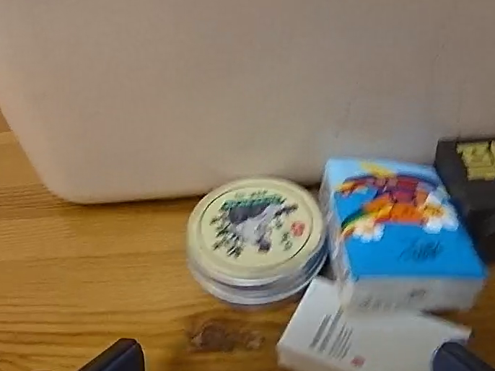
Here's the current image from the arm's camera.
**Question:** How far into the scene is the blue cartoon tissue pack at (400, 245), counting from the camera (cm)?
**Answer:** 17.4

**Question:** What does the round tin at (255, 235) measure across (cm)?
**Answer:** 5.0

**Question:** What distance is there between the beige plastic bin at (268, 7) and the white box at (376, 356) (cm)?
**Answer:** 11.4

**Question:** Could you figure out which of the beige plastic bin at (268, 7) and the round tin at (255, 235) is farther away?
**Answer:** round tin

